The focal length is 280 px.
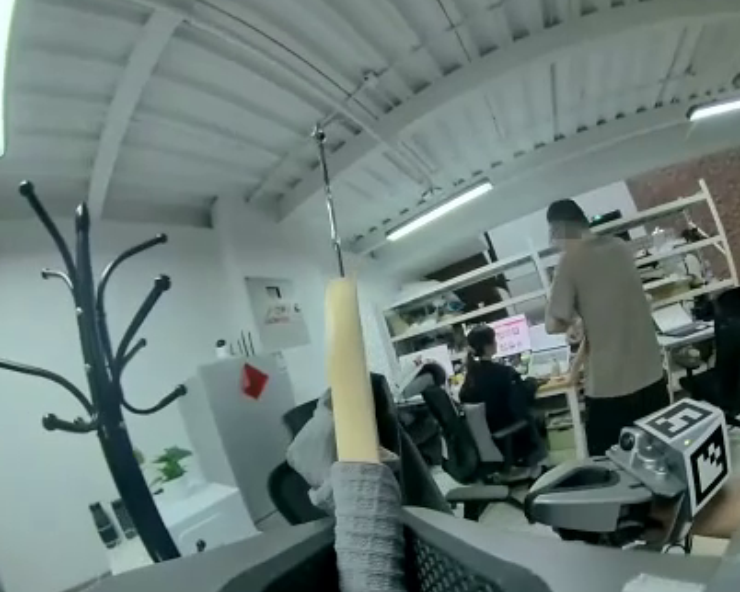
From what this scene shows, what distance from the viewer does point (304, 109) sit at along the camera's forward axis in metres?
1.632

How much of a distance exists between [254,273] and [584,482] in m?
2.181

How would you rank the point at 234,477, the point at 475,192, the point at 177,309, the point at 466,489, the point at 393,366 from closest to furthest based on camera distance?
the point at 466,489
the point at 234,477
the point at 177,309
the point at 475,192
the point at 393,366

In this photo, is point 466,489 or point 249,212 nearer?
point 466,489

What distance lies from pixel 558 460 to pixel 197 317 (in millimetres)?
2958

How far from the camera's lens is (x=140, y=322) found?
1.002ft

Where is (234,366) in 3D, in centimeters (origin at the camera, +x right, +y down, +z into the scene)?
(-68.5, 33.8, 127.4)

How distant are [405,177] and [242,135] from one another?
1.582 meters

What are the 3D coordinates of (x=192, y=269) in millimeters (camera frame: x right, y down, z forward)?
(-1271, -238, 1823)

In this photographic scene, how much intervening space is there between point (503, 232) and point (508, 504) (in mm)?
3575

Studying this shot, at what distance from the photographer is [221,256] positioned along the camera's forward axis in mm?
2026

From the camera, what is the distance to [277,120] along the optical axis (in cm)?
164.0

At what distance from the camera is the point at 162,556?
0.788 ft

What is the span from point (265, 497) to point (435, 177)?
308.9cm

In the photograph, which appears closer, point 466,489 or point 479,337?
point 466,489

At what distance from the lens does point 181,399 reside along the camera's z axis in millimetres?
1352

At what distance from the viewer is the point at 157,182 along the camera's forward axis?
1.646m

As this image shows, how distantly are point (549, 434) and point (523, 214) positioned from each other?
2.519 m

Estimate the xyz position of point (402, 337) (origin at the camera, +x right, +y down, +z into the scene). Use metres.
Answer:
(0.398, 0.500, 3.360)

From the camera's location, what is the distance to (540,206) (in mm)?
3054

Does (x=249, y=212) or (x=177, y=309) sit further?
(x=249, y=212)

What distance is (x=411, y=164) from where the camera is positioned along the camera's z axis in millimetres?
2328

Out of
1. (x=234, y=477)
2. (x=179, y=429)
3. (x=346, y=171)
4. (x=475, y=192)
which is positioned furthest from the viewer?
(x=475, y=192)
